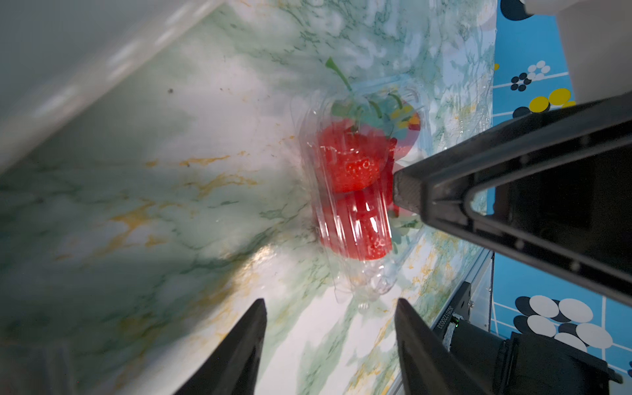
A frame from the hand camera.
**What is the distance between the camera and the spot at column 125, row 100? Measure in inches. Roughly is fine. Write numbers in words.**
Three inches.

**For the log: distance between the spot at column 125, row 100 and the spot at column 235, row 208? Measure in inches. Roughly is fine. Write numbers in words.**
Two inches.

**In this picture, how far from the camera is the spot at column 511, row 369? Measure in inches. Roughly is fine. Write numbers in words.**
Ten inches.

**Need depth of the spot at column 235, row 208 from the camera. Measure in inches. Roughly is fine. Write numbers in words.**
Four inches.

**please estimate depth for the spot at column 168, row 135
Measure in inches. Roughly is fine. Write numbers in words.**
Three inches.

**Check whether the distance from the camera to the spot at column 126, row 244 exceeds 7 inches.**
No.

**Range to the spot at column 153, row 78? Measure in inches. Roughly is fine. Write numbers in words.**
Three inches.

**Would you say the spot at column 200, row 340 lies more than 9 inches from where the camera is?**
No.

